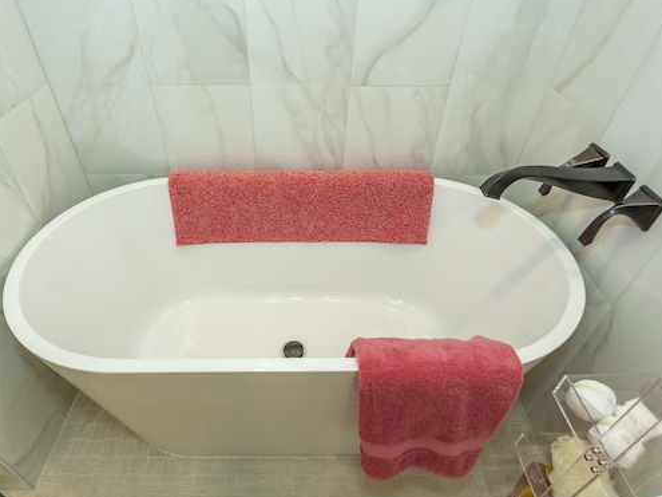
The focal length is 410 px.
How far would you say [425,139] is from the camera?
4.39 ft

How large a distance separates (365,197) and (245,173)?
0.39 metres

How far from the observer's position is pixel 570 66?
3.85ft

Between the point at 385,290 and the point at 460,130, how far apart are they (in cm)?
58

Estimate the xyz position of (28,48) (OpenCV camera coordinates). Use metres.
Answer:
(-0.81, -0.53, 1.04)

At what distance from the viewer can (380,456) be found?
937 mm

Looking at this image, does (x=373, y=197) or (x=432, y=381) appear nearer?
(x=432, y=381)

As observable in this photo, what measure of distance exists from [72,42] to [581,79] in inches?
53.4

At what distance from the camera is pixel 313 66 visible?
1169mm

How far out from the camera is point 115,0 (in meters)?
1.03

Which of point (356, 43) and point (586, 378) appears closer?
point (586, 378)

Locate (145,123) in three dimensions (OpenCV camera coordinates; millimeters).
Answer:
(-574, -382, 1224)

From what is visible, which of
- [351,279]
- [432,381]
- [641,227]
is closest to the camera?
[432,381]

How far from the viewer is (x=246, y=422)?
1004 millimetres

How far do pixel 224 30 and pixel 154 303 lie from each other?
886 millimetres

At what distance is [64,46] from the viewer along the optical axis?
1073 millimetres

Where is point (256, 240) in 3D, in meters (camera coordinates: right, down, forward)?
(-0.26, -0.03, 1.37)

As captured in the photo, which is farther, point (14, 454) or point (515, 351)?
point (14, 454)

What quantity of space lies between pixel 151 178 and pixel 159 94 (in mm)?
294

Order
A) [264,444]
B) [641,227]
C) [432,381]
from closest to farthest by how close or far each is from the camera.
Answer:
[432,381], [641,227], [264,444]

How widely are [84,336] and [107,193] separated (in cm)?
44

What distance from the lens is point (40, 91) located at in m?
1.09

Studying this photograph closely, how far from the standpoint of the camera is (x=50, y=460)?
1.16 metres
